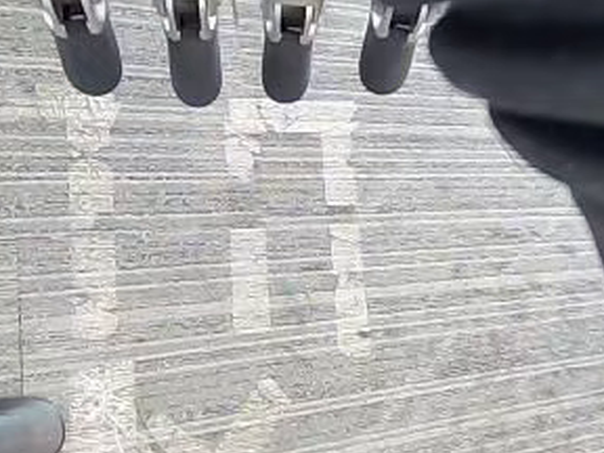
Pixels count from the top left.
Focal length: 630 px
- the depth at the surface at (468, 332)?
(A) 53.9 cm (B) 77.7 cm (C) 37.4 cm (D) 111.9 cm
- B
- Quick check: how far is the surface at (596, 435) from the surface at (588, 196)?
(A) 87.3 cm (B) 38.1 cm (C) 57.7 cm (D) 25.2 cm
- A
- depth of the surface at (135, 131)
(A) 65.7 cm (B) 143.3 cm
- A
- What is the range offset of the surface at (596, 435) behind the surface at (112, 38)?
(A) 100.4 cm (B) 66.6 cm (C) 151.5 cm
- B
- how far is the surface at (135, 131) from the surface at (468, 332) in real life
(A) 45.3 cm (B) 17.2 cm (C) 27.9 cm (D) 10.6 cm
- A
